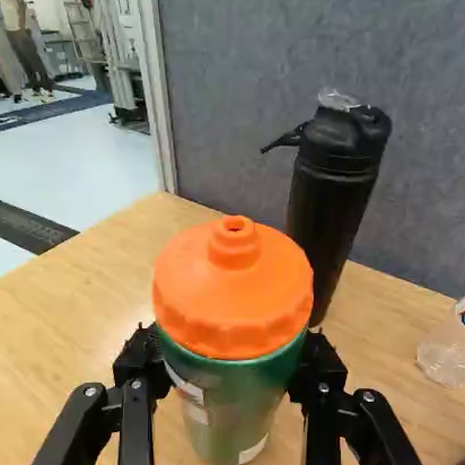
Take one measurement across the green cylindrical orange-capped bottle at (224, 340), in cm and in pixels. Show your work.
Physical span ~ 5.5 cm
Edge pixels: (160, 340), (303, 340)
Span in the image = 303 - 160 = 143 px
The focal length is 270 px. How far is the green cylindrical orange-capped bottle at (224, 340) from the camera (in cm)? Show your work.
Depth = focal length * physical span / span in the image = 270 * 5.5 / 143 = 10.4 cm
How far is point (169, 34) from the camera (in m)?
0.426
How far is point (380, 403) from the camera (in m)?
0.117
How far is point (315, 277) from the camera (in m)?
0.292
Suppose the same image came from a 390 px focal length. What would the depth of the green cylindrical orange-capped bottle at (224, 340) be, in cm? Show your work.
Depth = focal length * physical span / span in the image = 390 * 5.5 / 143 = 15.0 cm
